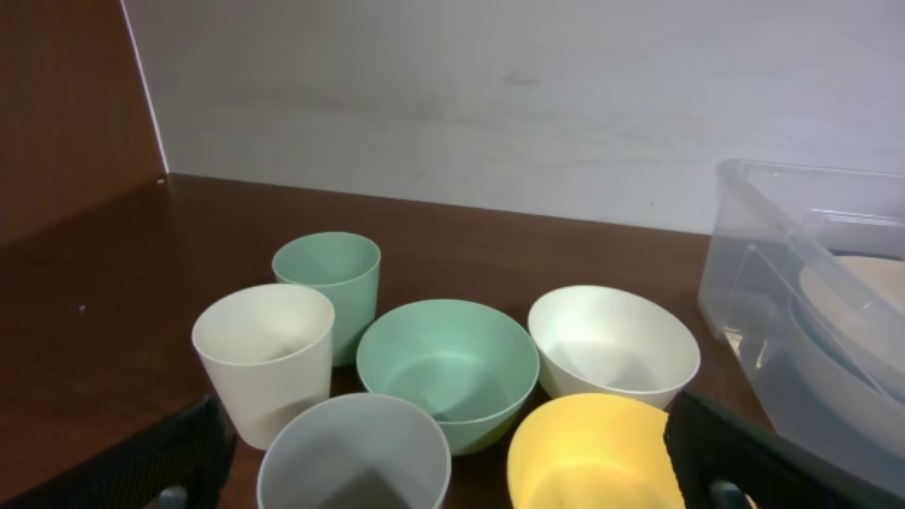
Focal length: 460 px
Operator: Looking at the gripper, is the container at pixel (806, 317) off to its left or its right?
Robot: right
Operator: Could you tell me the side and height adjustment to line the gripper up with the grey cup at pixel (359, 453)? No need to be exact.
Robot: left by 47 millimetres, down by 117 millimetres
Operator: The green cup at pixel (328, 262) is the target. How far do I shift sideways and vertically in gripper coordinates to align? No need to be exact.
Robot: left by 102 millimetres, down by 97 millimetres
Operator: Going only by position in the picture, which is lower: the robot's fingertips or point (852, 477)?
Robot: point (852, 477)
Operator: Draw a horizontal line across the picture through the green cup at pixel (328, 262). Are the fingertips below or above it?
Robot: below
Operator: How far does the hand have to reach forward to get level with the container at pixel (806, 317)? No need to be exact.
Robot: about 163 millimetres
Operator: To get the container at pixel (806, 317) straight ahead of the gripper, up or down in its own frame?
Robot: down
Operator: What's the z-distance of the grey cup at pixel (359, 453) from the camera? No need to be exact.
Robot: about 229 millimetres
